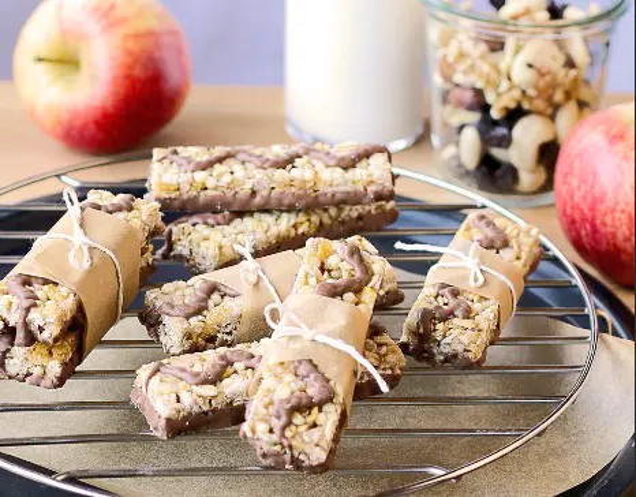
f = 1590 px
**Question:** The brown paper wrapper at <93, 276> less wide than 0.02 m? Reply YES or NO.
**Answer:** NO

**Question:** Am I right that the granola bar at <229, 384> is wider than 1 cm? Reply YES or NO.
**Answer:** YES

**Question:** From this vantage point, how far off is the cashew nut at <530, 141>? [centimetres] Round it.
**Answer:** 70 cm

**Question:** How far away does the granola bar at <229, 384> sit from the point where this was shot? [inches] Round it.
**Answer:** 21 in

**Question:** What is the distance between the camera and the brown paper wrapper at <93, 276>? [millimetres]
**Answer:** 561 mm

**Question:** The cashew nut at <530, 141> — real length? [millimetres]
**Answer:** 26 mm

